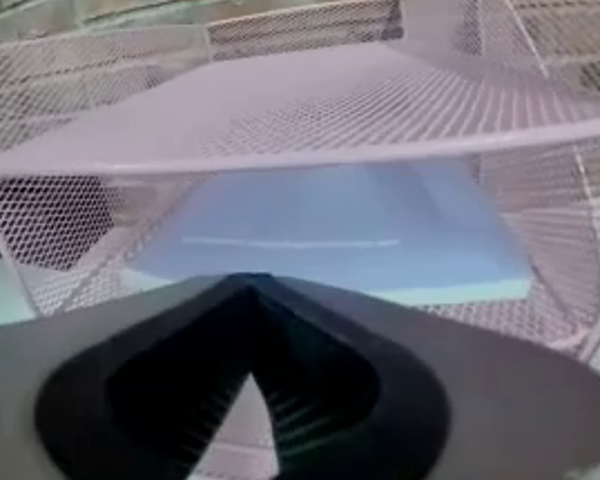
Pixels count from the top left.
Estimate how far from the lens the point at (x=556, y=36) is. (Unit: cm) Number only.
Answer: 30.6
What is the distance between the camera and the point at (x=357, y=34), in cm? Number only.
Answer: 32.0
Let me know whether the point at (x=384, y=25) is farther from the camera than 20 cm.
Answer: yes
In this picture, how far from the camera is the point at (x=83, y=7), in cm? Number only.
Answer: 30.8
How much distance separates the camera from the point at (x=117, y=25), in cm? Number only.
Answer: 32.3
